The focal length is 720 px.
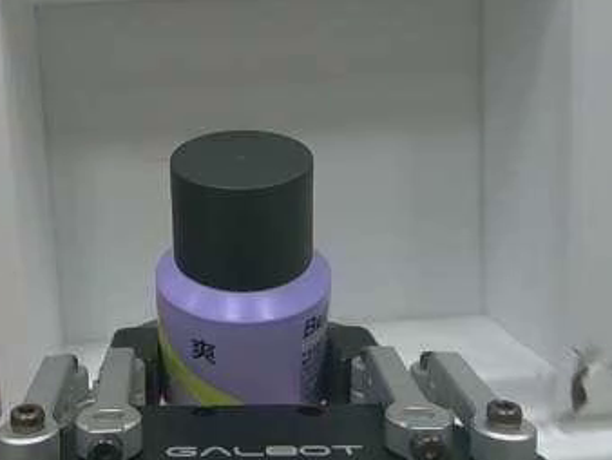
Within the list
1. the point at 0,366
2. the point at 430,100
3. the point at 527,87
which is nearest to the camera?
the point at 0,366

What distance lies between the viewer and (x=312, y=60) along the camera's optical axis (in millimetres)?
427

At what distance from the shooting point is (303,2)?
0.418 metres

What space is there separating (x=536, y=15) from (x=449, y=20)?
0.076m

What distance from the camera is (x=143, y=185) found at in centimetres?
42.4

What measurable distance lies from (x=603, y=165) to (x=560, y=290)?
0.065m

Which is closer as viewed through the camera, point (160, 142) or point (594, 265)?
point (594, 265)

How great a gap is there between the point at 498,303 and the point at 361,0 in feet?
0.649

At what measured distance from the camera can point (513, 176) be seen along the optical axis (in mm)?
415

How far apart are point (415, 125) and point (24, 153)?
0.233 metres

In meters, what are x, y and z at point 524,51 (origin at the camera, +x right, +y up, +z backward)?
(0.112, 0.093, -0.384)

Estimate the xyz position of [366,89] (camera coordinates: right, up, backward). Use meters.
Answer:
(0.036, 0.085, -0.437)

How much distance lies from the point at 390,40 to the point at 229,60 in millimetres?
97

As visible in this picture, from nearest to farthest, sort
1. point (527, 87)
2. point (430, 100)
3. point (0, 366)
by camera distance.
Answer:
point (0, 366)
point (527, 87)
point (430, 100)

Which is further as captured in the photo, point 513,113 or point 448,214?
point 448,214

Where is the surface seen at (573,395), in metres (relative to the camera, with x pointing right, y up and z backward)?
(0.127, -0.079, -0.372)

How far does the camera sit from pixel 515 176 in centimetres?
41.2

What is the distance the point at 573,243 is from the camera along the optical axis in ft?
1.176

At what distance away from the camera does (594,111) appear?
0.344 metres

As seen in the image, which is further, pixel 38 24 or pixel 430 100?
pixel 430 100

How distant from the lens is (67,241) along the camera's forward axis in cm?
41.9

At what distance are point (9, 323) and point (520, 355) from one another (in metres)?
0.267

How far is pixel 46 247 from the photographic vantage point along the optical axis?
0.385 meters
